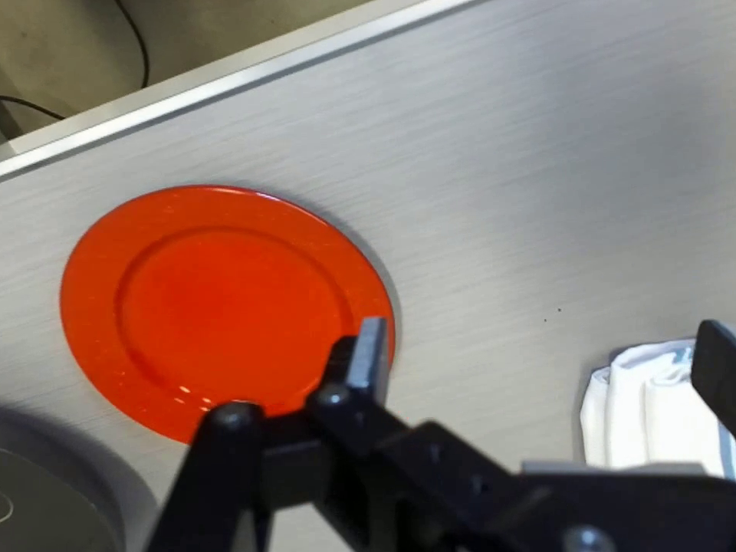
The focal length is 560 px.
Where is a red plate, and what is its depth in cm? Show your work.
Location: (232, 307)
Edge pixels: (70, 348), (365, 257)
Span in the image = √((365 - 70)² + (348 - 257)²) = 309 px
True span ≈ 24.9 cm
Depth = focal length × true span / span in the image = 560 × 24.9 / 309 = 45.1 cm
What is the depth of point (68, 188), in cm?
40.4
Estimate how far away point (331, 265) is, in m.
0.429
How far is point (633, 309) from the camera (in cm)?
47.7
